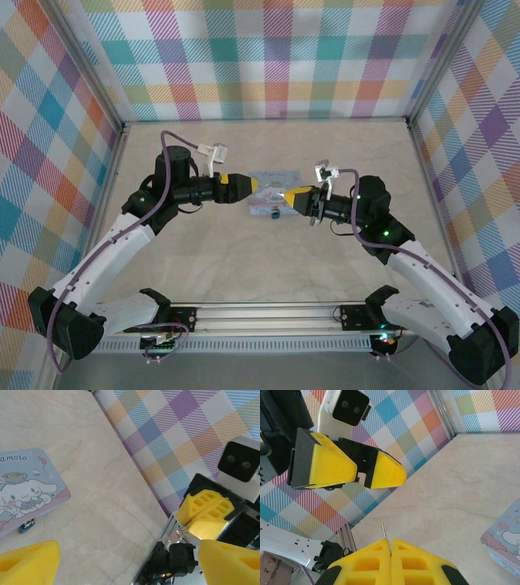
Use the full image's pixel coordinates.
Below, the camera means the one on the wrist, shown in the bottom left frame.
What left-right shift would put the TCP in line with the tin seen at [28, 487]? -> left 181 mm
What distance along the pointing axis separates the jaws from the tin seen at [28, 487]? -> 192 mm
